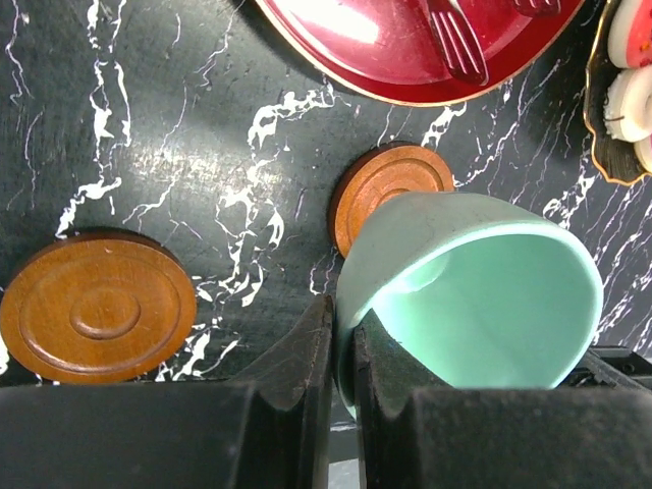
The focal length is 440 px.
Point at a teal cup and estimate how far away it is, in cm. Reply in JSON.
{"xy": [476, 279], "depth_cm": 17.7}
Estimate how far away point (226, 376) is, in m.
0.359
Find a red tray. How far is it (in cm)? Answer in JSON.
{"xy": [365, 38], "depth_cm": 27.9}
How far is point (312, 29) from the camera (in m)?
0.261
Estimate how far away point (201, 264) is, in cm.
30.3
